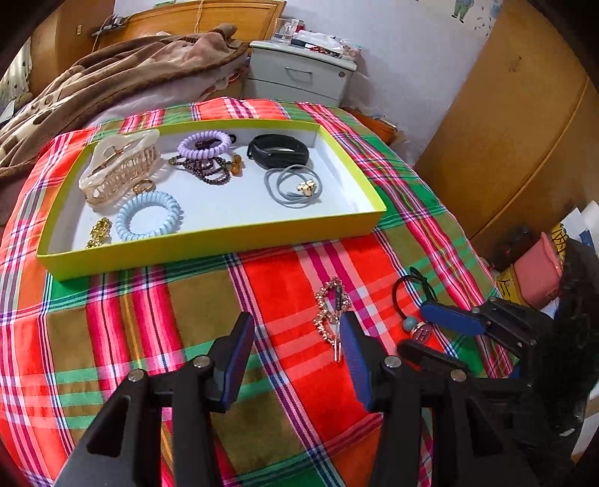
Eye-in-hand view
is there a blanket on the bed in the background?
yes, there's a brown blanket on the bed.

What's the range from the camera to the spot at pixel [409, 294], in centimeters? Use a full sentence.
The range from the camera to the spot at pixel [409, 294] is 18.2 centimeters.

Quick one: the grey bedside cabinet seen at [299, 75] nearer the lens than the spot seen at [333, 314]?
No.

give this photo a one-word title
tidying

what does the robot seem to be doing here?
it looks like it's sorting small accessories into a shallow box.

